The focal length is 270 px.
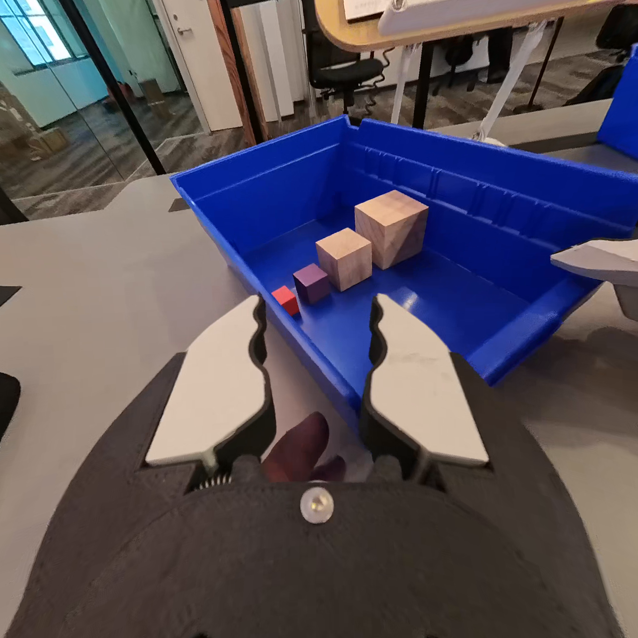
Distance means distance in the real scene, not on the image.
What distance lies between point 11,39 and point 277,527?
6.99 metres

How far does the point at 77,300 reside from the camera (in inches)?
12.66

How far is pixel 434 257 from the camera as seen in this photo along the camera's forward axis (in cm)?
27.5

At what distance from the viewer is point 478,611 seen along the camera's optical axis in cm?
3.8

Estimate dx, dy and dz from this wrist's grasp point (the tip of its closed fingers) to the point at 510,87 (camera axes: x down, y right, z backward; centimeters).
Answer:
(-28.9, 24.8, -20.4)

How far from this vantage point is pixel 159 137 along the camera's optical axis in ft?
12.08

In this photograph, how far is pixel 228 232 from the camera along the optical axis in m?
0.30

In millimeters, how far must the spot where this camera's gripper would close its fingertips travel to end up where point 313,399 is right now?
92

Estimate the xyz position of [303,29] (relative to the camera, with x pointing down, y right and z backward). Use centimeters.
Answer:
(-214.8, -11.5, -198.7)

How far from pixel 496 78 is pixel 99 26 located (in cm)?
551.6

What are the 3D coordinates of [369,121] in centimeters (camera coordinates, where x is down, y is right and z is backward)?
(-20.4, 5.2, -27.6)

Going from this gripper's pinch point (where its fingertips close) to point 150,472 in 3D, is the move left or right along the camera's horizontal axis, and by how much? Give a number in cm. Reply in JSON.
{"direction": "left", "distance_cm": 3.6}

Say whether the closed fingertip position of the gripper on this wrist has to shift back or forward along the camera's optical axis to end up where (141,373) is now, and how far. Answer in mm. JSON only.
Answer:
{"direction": "forward", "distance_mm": 95}

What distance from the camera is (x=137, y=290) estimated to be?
0.32 meters

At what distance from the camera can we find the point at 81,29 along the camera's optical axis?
110.7 cm

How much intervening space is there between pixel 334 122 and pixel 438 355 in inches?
12.31

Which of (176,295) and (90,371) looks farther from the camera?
(176,295)

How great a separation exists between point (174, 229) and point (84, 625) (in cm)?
44.7

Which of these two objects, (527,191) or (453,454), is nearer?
(453,454)

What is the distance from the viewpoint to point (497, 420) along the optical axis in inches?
2.68

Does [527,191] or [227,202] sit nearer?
[527,191]

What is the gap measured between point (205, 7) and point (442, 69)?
2.93 metres

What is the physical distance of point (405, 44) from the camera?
0.941 ft

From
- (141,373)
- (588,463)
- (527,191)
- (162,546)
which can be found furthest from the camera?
(141,373)

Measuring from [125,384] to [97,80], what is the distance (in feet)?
22.21

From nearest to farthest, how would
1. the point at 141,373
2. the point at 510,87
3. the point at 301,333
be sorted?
the point at 301,333
the point at 141,373
the point at 510,87

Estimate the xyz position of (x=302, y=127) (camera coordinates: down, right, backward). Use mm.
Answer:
(-2242, -196, -3127)
